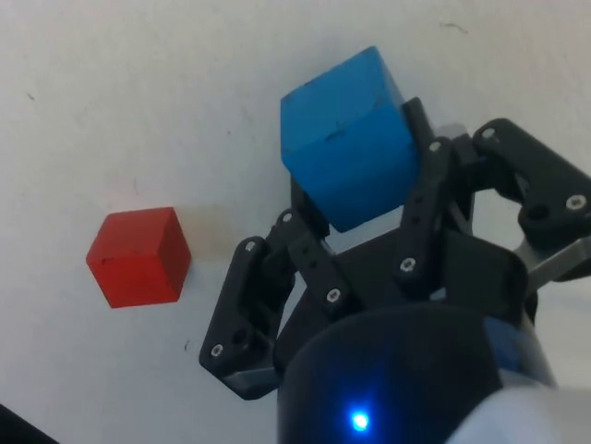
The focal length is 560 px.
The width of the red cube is 74 mm.
